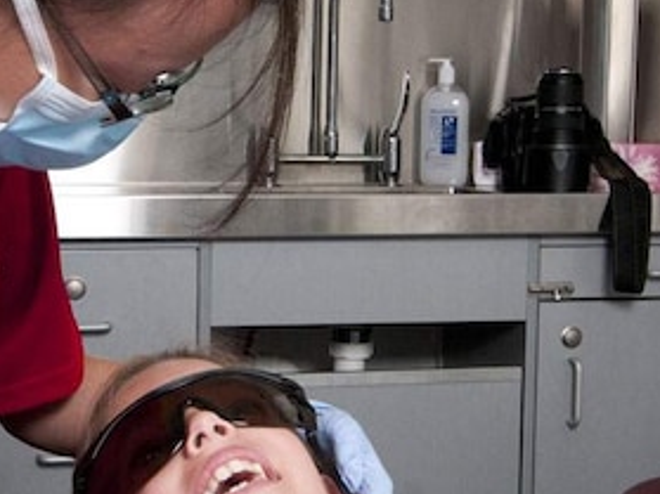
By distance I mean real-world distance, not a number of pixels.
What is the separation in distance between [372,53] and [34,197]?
5.30 feet

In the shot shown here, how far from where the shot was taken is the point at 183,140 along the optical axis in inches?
106

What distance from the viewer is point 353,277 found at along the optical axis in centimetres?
220

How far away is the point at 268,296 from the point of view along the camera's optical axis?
85.1 inches

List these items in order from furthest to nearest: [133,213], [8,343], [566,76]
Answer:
[566,76] > [133,213] > [8,343]

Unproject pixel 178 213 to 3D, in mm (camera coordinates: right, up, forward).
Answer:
(-264, 58, 2078)

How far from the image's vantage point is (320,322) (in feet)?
7.24

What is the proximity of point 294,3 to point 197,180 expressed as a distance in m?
1.77

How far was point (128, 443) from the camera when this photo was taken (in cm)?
118

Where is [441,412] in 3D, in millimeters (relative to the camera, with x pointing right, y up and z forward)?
(198, -300, 2257)

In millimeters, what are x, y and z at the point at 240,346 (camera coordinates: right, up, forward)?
(-178, -192, 2359)

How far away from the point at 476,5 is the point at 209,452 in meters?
1.87

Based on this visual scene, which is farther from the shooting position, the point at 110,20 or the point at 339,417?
the point at 339,417

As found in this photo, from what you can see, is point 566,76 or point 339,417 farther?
point 566,76

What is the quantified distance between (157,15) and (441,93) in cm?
183

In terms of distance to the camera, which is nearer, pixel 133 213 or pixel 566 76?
pixel 133 213

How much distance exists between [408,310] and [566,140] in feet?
1.60

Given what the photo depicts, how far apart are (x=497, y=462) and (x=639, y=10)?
1.21 meters

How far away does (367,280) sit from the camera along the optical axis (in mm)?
2211

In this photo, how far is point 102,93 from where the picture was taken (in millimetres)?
894

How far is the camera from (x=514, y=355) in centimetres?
234

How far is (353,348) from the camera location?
2.34 meters

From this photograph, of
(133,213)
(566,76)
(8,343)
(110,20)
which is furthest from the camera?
(566,76)
